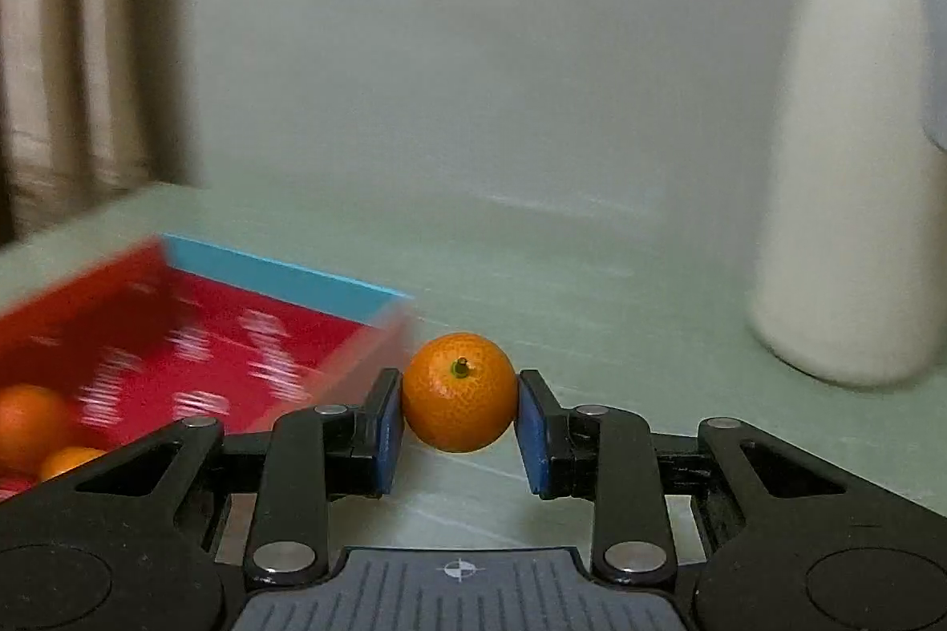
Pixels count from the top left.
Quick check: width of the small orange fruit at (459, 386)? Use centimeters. 2.3 centimeters wide.
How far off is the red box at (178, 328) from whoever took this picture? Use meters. It's about 0.322 meters away.
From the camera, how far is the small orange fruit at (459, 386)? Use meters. 0.116 meters, roughly.
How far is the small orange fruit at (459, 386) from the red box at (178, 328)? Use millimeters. That's roughly 263 millimeters.
